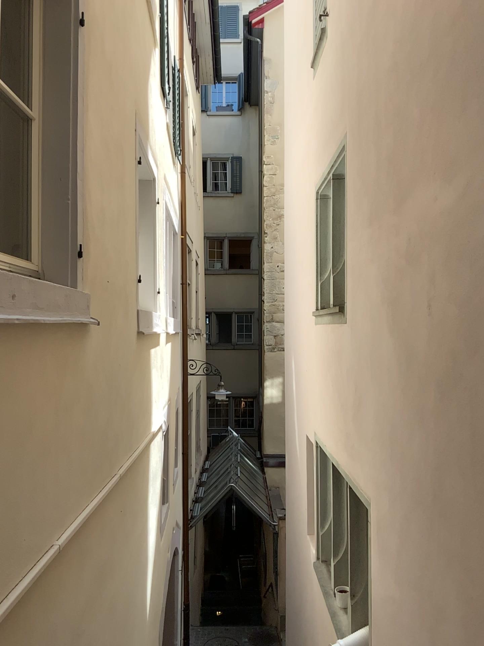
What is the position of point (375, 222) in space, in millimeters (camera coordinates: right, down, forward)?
(807, -602, 3266)

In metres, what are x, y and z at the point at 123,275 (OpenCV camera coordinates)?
(-0.74, -0.29, 3.34)

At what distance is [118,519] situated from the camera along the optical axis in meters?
3.49

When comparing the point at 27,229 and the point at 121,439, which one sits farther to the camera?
the point at 121,439

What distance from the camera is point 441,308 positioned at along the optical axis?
2.25 metres

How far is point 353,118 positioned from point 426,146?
5.02ft

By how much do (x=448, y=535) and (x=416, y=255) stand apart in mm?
1245

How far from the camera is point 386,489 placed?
307cm

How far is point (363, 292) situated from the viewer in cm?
363

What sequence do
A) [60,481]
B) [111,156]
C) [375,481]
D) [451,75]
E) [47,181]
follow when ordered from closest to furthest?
1. [451,75]
2. [60,481]
3. [47,181]
4. [111,156]
5. [375,481]

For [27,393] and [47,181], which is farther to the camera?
[47,181]

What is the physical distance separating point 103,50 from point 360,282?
213cm

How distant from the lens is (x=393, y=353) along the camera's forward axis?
293 cm

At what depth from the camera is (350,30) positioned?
12.6 feet

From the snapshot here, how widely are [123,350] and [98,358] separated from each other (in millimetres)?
529

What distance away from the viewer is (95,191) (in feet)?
9.39

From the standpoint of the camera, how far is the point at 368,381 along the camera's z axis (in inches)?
137

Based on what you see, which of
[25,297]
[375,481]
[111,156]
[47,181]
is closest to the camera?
[25,297]

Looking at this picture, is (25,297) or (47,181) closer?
(25,297)

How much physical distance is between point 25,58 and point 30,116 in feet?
0.85

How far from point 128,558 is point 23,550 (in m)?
2.10

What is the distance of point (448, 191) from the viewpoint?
2.16m

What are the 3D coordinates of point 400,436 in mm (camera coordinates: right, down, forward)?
(823, 601, 2799)
